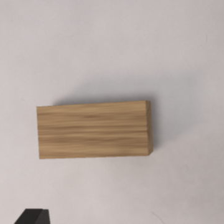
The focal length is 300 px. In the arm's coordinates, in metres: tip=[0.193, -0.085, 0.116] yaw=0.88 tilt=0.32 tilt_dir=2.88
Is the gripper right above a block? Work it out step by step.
Block: pixel (95, 130)
Going straight down, the gripper lands at: (170, 180)
Error right in the picture ≈ -0.038 m
Error up in the picture ≈ 0.031 m
Picture right, in the arm's axes = (cos(yaw), sin(yaw)) = (cos(0.88), sin(0.88)) = (0.637, 0.771)
Picture up, in the arm's axes = (-sin(yaw), cos(yaw)) = (-0.771, 0.637)
Move = error right * picture right + error up * picture up = -0.038 * (0.637, 0.771) + 0.031 * (-0.771, 0.637) = (-0.048, -0.010) m
New position = tip + move = (0.193, -0.085) + (-0.048, -0.010) = (0.145, -0.095) m
Length of the move = sqrt((-0.048)^2 + (-0.010)^2) = 0.049 m
Lined up (within 0.02 m)? 0.049 >= 0.02, so no
